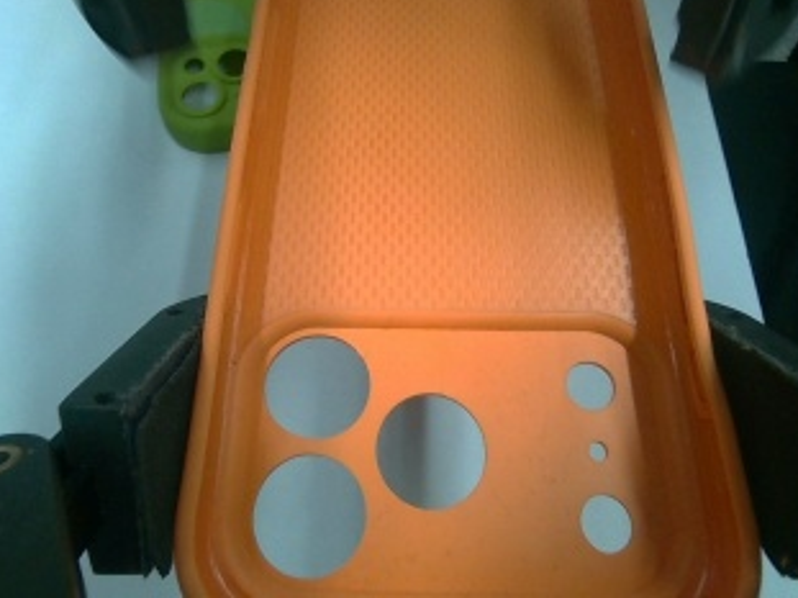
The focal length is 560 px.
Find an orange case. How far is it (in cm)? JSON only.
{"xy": [455, 175], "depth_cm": 9.2}
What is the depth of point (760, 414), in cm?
6.7
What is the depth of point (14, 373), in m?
0.167
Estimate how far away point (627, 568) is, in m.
0.068
